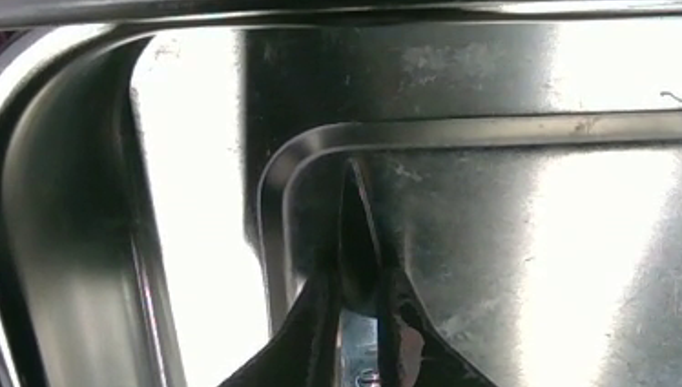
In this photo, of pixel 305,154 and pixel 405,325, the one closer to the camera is pixel 405,325.
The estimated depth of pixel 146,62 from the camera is 5.4 inches.
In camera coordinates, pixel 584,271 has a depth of 6.0 inches.
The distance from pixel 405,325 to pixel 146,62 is 2.6 inches.
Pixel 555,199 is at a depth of 5.8 inches.
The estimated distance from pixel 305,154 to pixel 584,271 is 2.3 inches.
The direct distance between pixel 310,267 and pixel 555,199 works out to 1.9 inches.
